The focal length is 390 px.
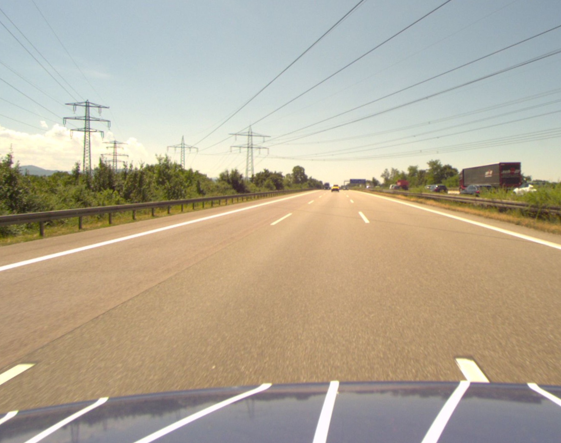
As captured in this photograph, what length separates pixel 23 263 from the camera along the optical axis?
9.94 metres

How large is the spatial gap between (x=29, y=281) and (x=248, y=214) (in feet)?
48.2

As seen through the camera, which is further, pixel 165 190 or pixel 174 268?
pixel 165 190

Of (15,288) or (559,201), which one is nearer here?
(15,288)

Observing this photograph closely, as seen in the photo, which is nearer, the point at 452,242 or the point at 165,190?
the point at 452,242

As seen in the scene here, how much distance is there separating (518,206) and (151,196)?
23.6 m

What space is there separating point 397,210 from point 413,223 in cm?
695

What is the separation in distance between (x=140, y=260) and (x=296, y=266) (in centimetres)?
389

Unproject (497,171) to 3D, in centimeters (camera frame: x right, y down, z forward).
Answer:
(2647, -593, 4282)

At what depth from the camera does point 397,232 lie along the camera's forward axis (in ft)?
39.9

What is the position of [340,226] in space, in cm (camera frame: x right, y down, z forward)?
(243, 18, 1467)

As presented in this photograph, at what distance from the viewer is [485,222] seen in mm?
14416

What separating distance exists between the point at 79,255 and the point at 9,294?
4.16 m

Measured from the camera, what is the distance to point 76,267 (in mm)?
9079

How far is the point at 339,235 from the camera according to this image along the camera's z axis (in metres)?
12.3

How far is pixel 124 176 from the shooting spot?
95.4ft

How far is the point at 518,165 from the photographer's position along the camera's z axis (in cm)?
3994

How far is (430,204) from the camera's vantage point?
26.8 meters

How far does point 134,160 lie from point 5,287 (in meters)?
22.9

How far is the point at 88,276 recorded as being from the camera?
8076 millimetres

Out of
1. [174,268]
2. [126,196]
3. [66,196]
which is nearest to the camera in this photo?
[174,268]

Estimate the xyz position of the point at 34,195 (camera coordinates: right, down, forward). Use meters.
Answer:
(-10.95, -1.28, 19.46)

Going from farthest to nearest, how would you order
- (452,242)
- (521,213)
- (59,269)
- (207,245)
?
1. (521,213)
2. (207,245)
3. (452,242)
4. (59,269)
